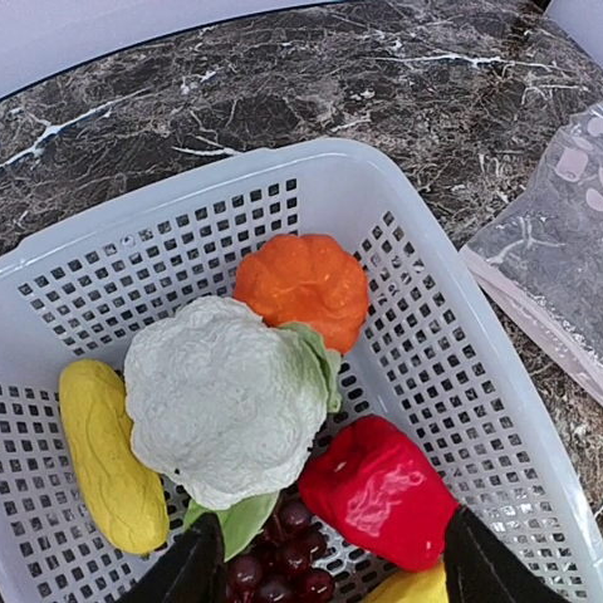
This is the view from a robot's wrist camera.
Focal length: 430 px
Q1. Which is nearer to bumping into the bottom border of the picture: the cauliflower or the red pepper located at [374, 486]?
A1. The red pepper

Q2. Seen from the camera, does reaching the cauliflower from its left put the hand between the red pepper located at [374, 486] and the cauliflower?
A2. No

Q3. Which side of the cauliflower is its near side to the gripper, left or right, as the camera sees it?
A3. Right

